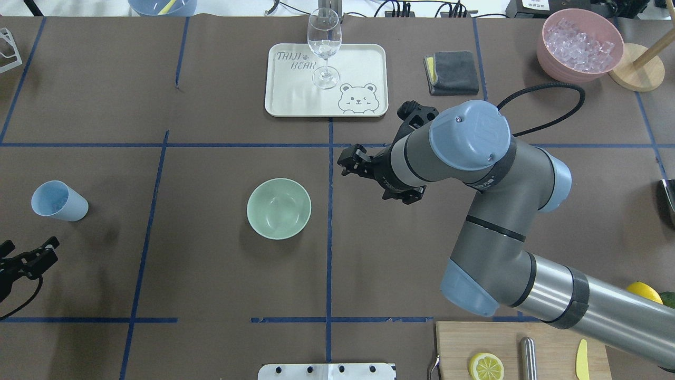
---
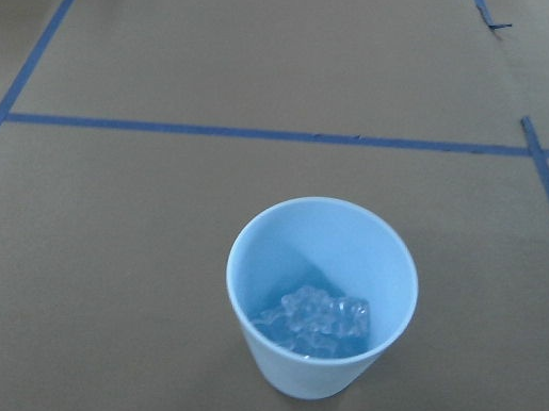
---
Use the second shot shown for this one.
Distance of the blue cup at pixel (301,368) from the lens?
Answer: around 20.2 centimetres
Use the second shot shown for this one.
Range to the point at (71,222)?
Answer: around 31.2 centimetres
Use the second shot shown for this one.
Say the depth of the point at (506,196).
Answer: around 33.2 centimetres
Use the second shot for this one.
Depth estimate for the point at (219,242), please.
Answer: around 30.2 centimetres
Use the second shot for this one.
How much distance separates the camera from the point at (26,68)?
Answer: around 42.1 centimetres
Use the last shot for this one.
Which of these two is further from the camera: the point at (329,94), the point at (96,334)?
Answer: the point at (329,94)
